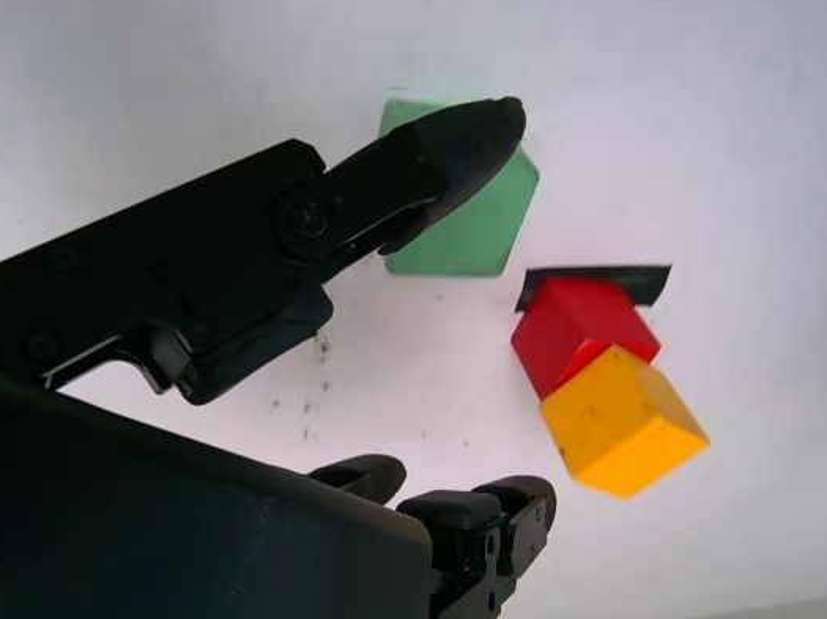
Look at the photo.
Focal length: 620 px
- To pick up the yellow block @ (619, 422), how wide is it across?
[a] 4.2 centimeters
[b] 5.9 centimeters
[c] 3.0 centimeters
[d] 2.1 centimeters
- b
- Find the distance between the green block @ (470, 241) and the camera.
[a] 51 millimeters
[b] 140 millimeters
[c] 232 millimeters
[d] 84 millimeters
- c
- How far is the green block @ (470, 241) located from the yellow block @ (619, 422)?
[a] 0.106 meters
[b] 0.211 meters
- a
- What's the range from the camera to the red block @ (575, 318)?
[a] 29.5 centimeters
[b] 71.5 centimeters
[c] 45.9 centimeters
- a
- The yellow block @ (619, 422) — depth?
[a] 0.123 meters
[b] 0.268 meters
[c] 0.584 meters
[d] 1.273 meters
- b
